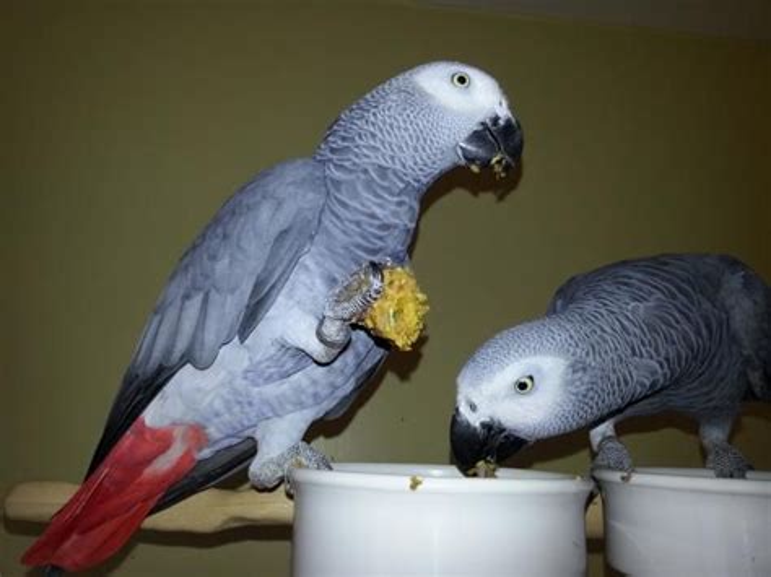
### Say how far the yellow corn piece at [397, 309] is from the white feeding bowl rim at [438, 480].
0.086 meters

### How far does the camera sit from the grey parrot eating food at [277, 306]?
0.527 meters

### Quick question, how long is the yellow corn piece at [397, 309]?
0.037 meters

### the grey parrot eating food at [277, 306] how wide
0.114 meters

